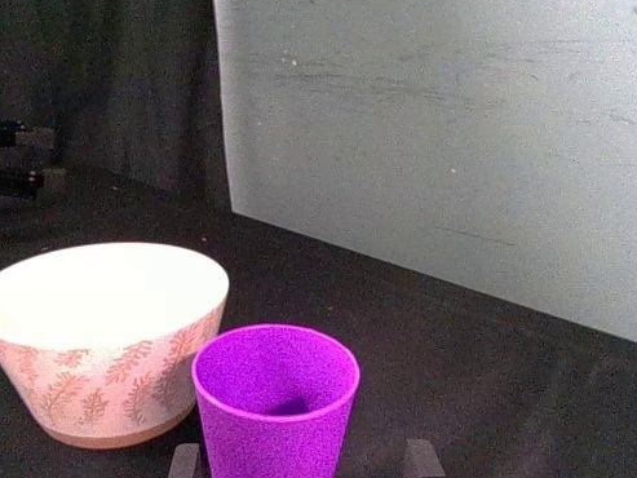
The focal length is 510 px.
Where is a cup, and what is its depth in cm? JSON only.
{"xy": [275, 385], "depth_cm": 23.6}
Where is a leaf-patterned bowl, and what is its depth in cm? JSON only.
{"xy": [94, 328], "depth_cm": 33.1}
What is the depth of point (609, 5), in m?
0.568
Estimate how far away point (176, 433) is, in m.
0.277
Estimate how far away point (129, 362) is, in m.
0.229
